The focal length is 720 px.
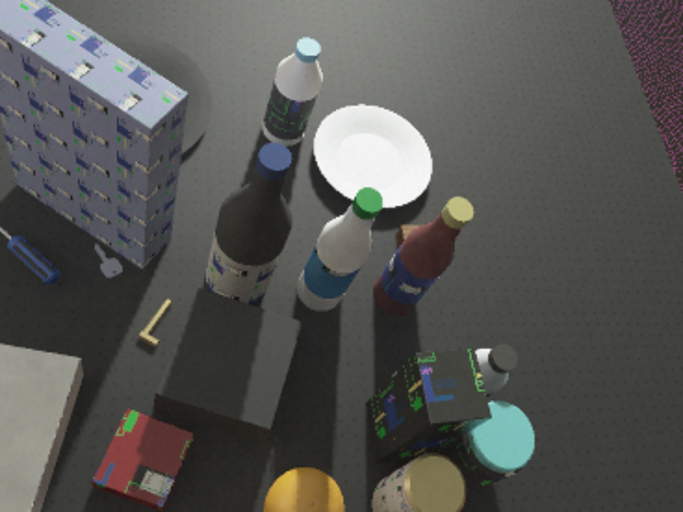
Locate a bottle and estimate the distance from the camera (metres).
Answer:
[340,253], 0.793 metres

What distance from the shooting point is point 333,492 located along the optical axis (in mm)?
759

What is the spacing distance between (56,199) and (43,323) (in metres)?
0.147

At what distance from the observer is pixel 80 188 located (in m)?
0.803

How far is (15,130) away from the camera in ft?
2.558

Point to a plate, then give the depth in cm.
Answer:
[373,154], 105.0 cm

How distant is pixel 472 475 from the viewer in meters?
0.795

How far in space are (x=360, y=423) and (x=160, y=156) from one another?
1.302ft

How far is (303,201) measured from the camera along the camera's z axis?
98.9 cm

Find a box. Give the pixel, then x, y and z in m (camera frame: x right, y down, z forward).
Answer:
(143, 460), at (-0.204, 0.210, 0.768)

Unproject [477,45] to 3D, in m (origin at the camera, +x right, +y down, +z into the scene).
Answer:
(0.239, -0.370, 1.220)

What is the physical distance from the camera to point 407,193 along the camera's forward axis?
1018 millimetres

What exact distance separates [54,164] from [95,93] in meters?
0.187

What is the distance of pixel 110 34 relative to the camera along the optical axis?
1015 mm

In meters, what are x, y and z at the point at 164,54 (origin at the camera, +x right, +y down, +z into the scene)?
(-0.257, -0.293, 1.026)

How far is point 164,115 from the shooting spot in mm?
643
